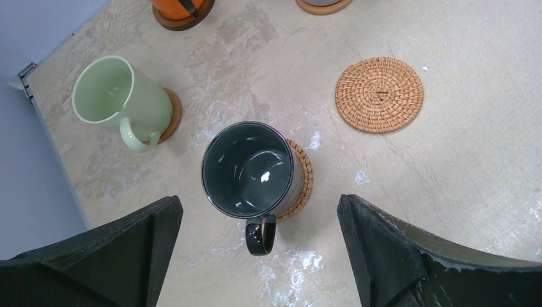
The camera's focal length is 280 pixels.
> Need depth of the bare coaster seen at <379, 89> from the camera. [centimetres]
~32.5 cm.
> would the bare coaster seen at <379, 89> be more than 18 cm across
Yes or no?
No.
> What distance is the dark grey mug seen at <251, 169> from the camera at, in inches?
~13.1 in.
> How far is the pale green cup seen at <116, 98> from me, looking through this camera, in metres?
~0.370 m.
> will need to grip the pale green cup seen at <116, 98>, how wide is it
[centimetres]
~7.8 cm.
